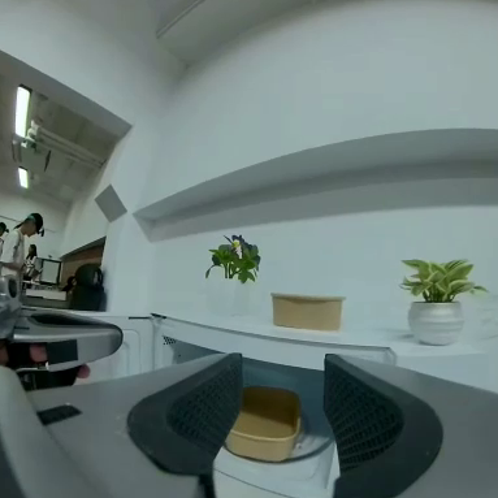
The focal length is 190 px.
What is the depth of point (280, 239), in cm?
72.6
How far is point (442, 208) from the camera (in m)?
0.486
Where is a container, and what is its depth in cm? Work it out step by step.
Location: (299, 312)
Opposite edges: (274, 310), (341, 314)
Size in the image = sqrt((341 - 274)^2 + (314 - 310)^2) = 67 px
True size ≈ 9.6 cm
Depth = focal length * true size / size in the image = 190 * 9.6 / 67 = 27.2 cm
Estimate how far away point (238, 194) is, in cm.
84.3
